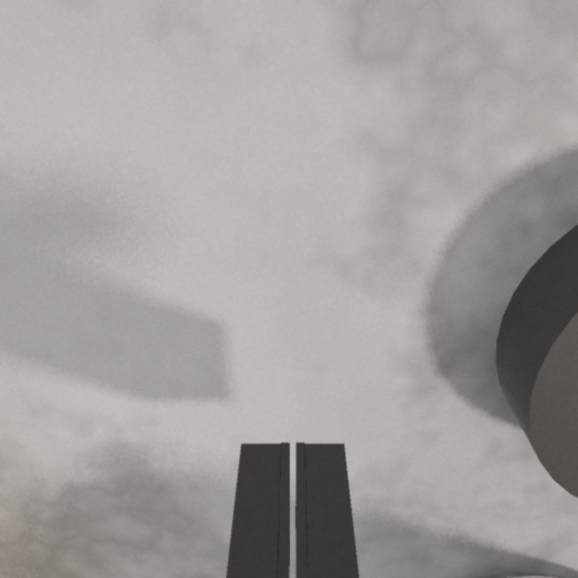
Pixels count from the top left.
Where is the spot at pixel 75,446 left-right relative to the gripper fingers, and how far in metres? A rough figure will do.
My estimate is 0.05 m left.

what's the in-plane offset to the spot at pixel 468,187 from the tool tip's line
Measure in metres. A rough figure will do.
I'd say 0.03 m right and 0.05 m up.

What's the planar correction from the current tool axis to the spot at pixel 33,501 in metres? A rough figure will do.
Move 0.06 m left and 0.03 m down to align with the spot at pixel 33,501.

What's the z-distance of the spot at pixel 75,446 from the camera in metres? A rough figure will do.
Somewhere near 0.13 m.

